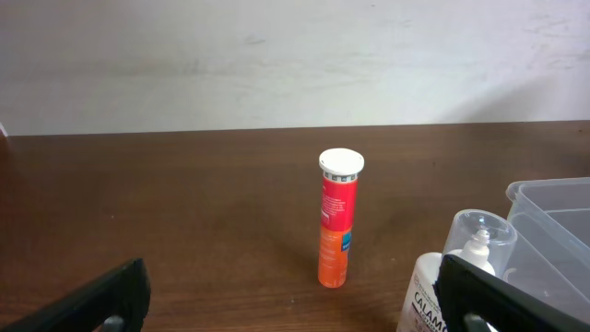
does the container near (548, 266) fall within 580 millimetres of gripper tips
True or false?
True.
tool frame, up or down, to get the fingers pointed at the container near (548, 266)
Down.
